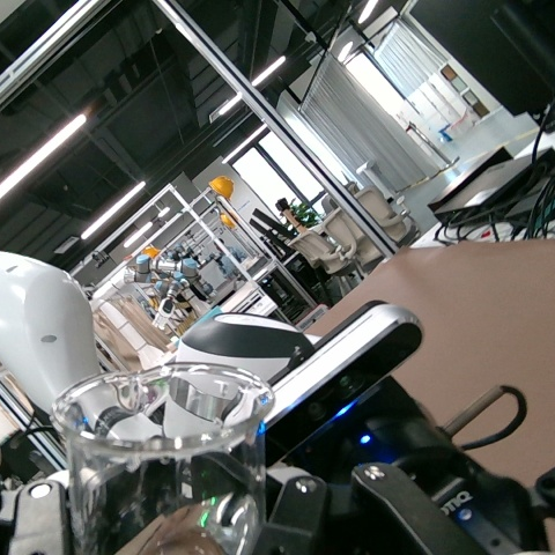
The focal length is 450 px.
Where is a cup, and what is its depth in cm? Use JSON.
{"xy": [164, 442], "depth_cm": 9.5}
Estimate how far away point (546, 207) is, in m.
0.73
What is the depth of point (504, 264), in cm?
72.4
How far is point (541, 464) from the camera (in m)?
0.37
